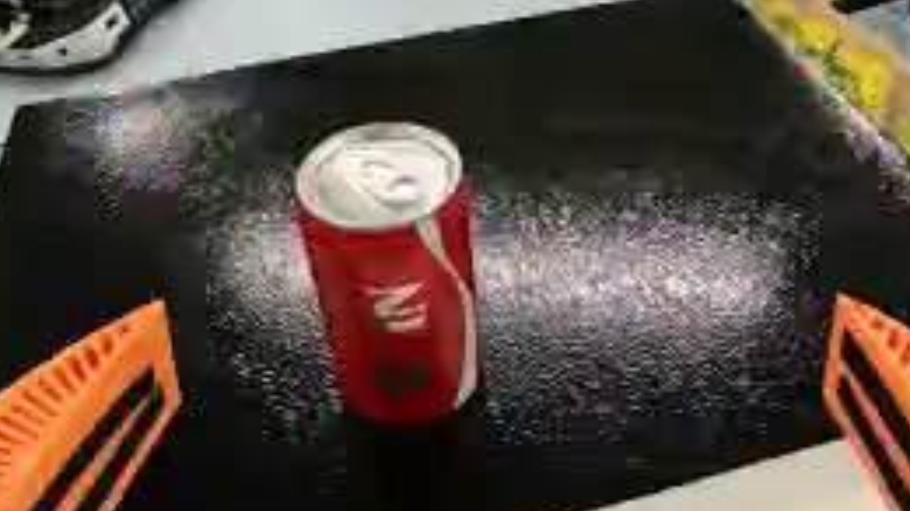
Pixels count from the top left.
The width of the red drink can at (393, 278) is 5.2 centimetres.
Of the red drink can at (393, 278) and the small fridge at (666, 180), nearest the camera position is the red drink can.
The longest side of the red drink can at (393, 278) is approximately 11.0 centimetres.
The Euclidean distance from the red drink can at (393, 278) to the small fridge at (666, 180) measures 19.8 centimetres.
